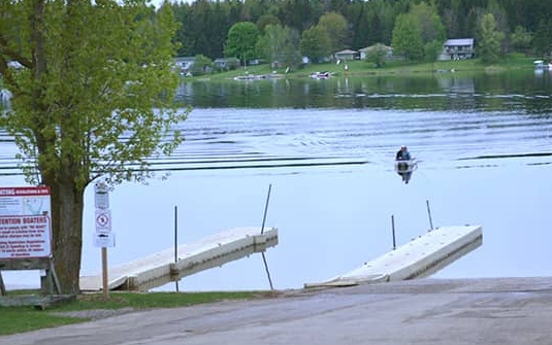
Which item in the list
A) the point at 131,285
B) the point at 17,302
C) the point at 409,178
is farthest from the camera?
the point at 409,178

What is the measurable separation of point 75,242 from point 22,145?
254 cm

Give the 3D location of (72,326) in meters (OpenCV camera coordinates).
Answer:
(-3.62, 2.76, 21.68)

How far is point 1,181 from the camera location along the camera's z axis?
206 ft

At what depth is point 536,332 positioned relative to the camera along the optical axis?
686 inches

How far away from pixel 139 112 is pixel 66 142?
1.69 m

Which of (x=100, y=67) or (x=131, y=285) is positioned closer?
(x=100, y=67)

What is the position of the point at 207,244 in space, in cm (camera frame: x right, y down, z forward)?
(-236, 250, 4181)

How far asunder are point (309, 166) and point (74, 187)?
43.3 metres

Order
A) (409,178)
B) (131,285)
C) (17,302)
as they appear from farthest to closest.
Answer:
(409,178) > (131,285) > (17,302)

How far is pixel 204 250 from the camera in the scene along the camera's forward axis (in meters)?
40.3

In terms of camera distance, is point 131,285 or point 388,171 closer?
point 131,285

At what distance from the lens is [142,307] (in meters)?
25.3

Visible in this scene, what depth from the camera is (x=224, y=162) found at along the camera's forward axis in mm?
73362

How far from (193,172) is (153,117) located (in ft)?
140

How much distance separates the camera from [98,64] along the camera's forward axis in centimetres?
2557

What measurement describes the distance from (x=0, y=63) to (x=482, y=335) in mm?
13000

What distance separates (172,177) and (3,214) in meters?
42.1

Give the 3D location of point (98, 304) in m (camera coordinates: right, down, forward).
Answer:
(-3.71, 2.76, 25.40)

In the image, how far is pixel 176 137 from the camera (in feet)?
87.2

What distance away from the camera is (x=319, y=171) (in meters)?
67.1

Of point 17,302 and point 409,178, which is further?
point 409,178

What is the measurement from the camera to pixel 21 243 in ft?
81.2
